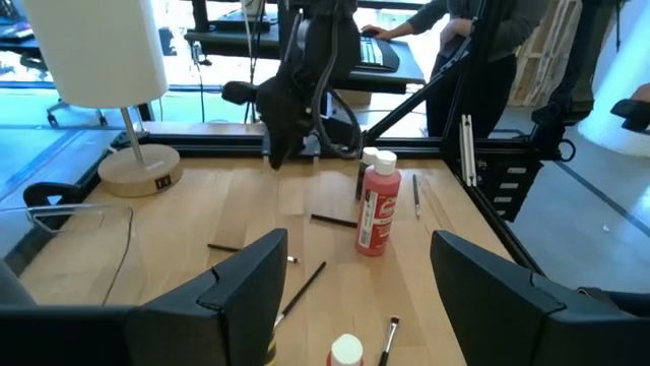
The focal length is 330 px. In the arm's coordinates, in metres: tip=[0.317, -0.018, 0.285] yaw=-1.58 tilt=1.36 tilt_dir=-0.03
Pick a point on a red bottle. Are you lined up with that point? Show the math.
Red bottle: pixel (382, 179)
Where the gripper would land if lowered vertically: below the image
Offset right in the image ≈ 0.069 m
Offset up in the image ≈ 0.283 m
Image right, in the arm's axes = (cos(yaw), sin(yaw)) = (cos(-1.58), sin(-1.58)) = (-0.009, -1.000)
Image up, in the arm's axes = (-sin(yaw), cos(yaw)) = (1.000, -0.009)
Move = offset right × image right + offset up × image up = 0.069 × (-0.009, -1.000) + 0.283 × (1.000, -0.009) = (0.282, -0.072) m
Goal = tip + move = (0.317, -0.018) + (0.282, -0.072) = (0.599, -0.090) m
Length of the move = √(0.282² + (-0.072)²) = 0.291 m
Lined up (within 0.02 m)? 0.291 ≥ 0.02, so no
